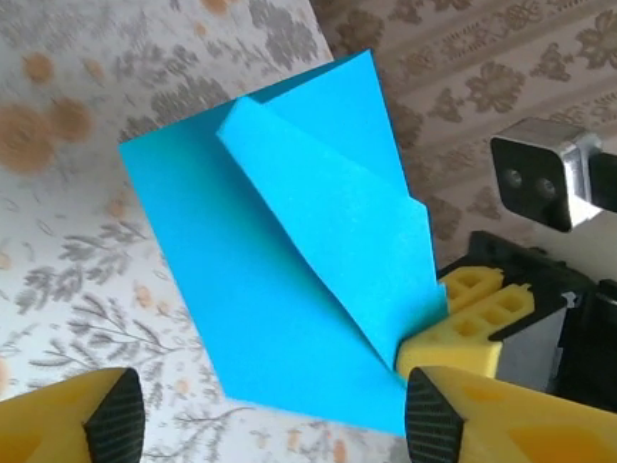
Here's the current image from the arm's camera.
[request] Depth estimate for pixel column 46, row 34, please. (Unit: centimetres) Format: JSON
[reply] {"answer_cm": 35.9}
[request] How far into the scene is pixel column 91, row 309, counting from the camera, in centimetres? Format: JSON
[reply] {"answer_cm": 34.0}
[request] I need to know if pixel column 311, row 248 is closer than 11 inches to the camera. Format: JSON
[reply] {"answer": true}
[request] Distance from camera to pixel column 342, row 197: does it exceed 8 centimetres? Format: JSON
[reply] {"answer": true}
